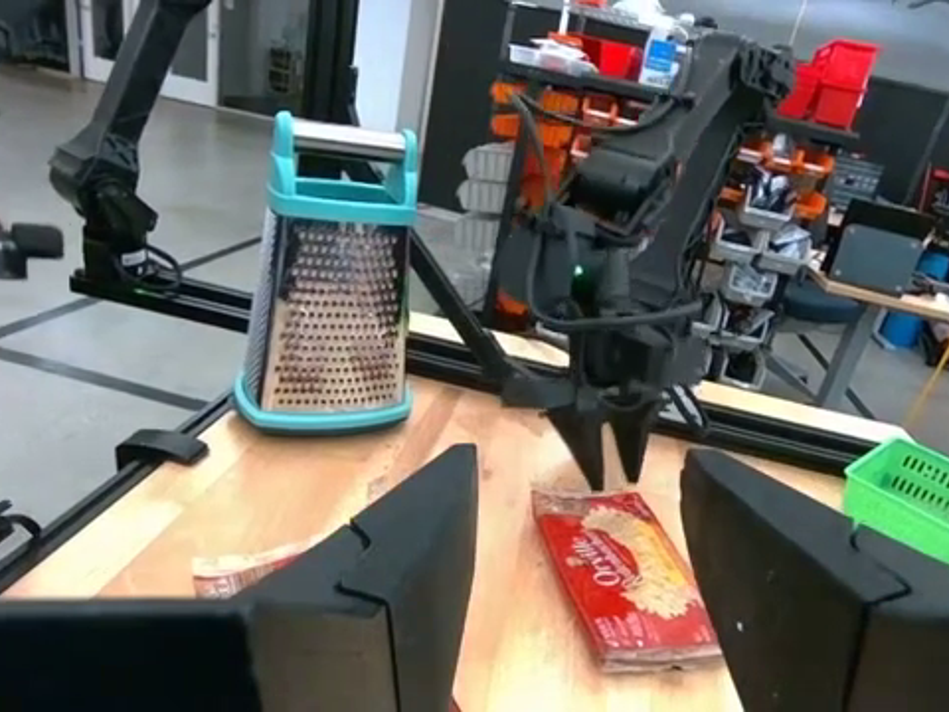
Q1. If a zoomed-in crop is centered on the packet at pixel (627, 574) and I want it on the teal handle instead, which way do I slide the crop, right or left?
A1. left

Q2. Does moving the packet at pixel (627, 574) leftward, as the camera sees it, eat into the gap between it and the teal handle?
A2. yes

